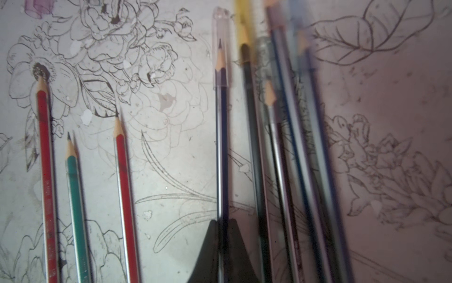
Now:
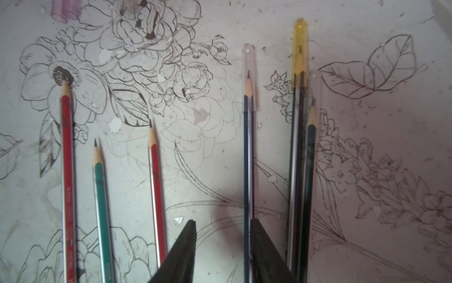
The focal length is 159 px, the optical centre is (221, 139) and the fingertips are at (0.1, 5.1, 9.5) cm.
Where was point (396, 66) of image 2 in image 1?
[404, 16]
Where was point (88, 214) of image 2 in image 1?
[66, 206]
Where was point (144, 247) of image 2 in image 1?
[116, 241]
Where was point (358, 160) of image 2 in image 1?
[350, 142]
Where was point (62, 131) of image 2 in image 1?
[39, 126]
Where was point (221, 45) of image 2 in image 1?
[185, 20]
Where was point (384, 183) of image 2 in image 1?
[386, 172]
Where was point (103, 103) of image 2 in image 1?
[75, 95]
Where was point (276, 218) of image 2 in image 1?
[250, 214]
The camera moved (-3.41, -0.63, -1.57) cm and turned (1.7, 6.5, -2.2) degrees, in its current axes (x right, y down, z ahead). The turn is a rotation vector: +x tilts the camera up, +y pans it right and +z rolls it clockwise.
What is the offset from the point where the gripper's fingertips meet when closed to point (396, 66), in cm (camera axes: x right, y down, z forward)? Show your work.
Same point in image 1: (404, 16)
Lens distortion: small
Without the rotation = (404, 16) rotated by (-1.7, -6.5, 2.2) degrees = (368, 42)
Shift in x = 368 - 396 = -28 px
Pixels from centre = 368 - 221 = 147 px
Depth = (focal length · move right - pixels from centre · move ahead) / shift = (159 · (-3.41) - 147 · (-1.57)) / (-28) = (-542.19 - (-230.79)) / (-28) = -311.4 / (-28) = 11.1 cm
Right of the camera ≈ 12.2 cm
Down from the camera ≈ -4.7 cm
From the fingertips = (right, down, depth) - fingertips = (12.2, -4.7, 11.1) - (0.1, 5.1, 9.5) = (12.1, -9.8, 1.6) cm
Would the fingertips close on that exact spot? no
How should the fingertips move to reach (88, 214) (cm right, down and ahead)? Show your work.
Same point in image 1: (66, 206)
Lens distortion: small
Without the rotation = (66, 206) rotated by (-1.7, -6.5, 2.2) degrees = (21, 214)
Shift in x = 21 - 88 = -67 px
Pixels from centre = 21 - 221 = -200 px
Depth = (focal length · move right - pixels from centre · move ahead) / shift = (159 · (-3.41) - (-200) · (-1.57)) / (-67) = (-542.19 - 314) / (-67) = -856.19 / (-67) = 12.8 cm
Right of the camera ≈ -10.8 cm
Down from the camera ≈ 5.6 cm
From the fingertips = (right, down, depth) - fingertips = (-10.8, 5.6, 12.8) - (0.1, 5.1, 9.5) = (-10.9, 0.5, 3.3) cm
Would the fingertips close on that exact spot? no
